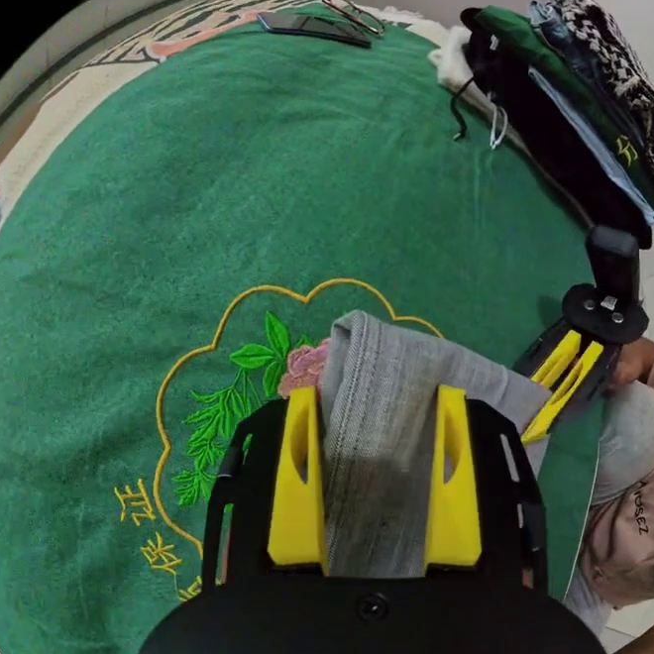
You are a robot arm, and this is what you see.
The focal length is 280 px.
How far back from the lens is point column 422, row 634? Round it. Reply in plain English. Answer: It's 1 inch away.
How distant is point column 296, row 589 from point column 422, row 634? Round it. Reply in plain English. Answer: Somewhere around 1 inch.
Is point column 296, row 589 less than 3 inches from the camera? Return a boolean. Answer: True
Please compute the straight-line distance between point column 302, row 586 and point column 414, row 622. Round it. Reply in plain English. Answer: Best guess: 1 inch.
